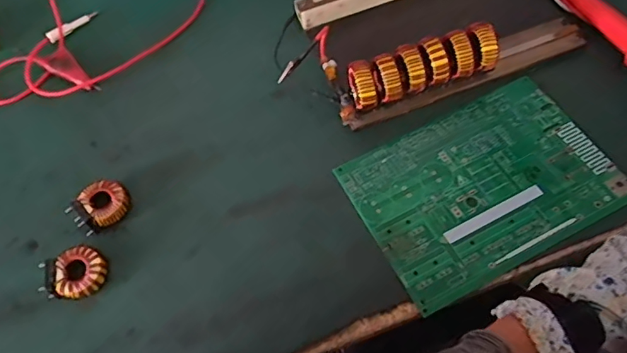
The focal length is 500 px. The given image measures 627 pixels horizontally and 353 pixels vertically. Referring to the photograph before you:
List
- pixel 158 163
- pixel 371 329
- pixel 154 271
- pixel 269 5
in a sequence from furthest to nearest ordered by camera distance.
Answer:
pixel 269 5, pixel 158 163, pixel 154 271, pixel 371 329

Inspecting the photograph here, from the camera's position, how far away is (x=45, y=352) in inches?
18.60

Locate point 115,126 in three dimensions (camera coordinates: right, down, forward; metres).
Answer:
(-0.227, -0.057, 0.590)

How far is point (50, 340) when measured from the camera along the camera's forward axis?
478mm

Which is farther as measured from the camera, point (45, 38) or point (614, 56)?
point (45, 38)

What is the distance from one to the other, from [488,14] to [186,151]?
0.45 meters

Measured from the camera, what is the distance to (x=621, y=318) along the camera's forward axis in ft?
1.13

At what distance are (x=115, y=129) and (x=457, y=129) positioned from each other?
15.25 inches

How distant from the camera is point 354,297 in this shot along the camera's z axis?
463 millimetres

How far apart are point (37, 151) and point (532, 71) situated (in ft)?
1.90

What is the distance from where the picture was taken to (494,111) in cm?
53.8

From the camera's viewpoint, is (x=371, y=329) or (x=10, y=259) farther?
(x=10, y=259)

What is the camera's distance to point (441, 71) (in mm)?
516

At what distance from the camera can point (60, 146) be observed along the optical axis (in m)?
0.59

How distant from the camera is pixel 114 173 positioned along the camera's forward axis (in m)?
0.56

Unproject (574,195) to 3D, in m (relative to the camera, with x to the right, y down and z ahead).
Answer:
(0.258, 0.019, 0.476)

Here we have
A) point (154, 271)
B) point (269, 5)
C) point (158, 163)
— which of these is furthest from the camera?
point (269, 5)

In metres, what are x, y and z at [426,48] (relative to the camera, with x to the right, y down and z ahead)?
(0.119, -0.134, 0.518)

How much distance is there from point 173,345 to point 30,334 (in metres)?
0.14

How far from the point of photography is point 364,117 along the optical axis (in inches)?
21.60

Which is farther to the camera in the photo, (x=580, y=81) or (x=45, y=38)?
(x=45, y=38)

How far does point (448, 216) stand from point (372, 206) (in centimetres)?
7.6

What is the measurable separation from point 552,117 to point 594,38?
0.12 metres
